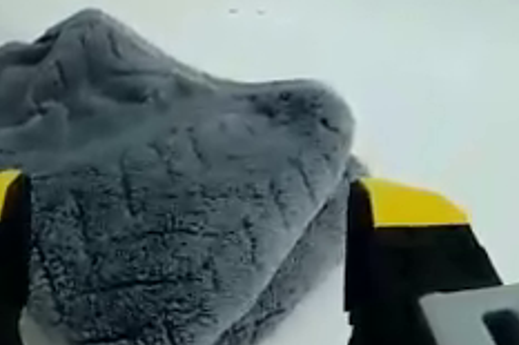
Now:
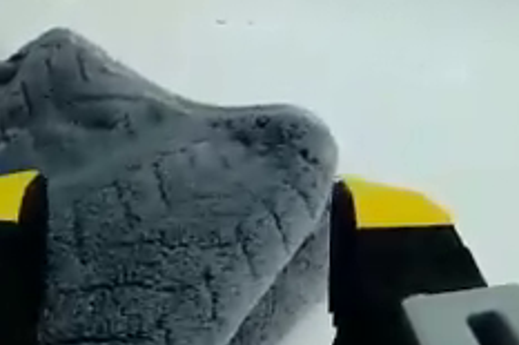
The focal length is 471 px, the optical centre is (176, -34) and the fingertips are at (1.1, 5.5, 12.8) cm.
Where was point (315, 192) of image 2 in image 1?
[336, 155]
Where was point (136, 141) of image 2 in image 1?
[167, 112]
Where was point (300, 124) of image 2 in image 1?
[320, 96]
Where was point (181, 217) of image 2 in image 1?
[219, 172]
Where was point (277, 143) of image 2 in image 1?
[299, 113]
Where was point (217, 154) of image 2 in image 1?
[243, 124]
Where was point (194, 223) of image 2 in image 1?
[231, 178]
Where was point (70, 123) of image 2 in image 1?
[103, 96]
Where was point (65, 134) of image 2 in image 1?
[99, 106]
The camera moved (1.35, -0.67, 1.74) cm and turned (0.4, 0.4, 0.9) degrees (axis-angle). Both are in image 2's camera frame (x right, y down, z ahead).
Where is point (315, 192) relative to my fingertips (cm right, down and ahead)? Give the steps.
Same point in image 1: (336, 155)
Lens distortion: too large to triangulate
Depth ≈ 15.4 cm
Right of the camera ≈ 5.1 cm
Down from the camera ≈ 8.3 cm
Offset = (right, down, depth) − fingertips = (5.1, 8.3, 15.4) − (1.1, 5.5, 12.8) = (4.0, 2.8, 2.6) cm
Would closing now pinch that exact spot? no
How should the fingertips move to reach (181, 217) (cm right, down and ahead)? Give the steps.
Same point in image 1: (219, 172)
Lens distortion: too large to triangulate
Depth ≈ 13.6 cm
Right of the camera ≈ 0.2 cm
Down from the camera ≈ 8.1 cm
Offset = (right, down, depth) − fingertips = (0.2, 8.1, 13.6) − (1.1, 5.5, 12.8) = (-0.9, 2.6, 0.8) cm
Would closing now pinch that exact spot? no
